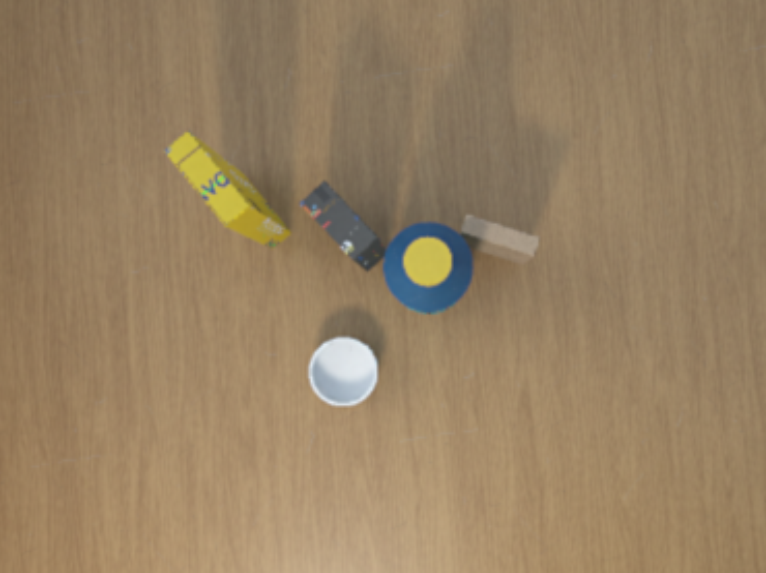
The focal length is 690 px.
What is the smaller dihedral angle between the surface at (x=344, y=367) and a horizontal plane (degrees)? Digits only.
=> 0
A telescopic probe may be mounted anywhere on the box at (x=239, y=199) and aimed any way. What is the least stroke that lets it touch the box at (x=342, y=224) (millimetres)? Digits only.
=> 27
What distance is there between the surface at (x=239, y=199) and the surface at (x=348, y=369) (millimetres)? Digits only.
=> 178
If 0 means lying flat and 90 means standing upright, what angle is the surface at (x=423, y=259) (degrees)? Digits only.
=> 0
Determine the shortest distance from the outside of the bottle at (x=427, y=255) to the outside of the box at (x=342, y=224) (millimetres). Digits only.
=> 8
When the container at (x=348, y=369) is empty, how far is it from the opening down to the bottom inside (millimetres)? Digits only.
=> 18
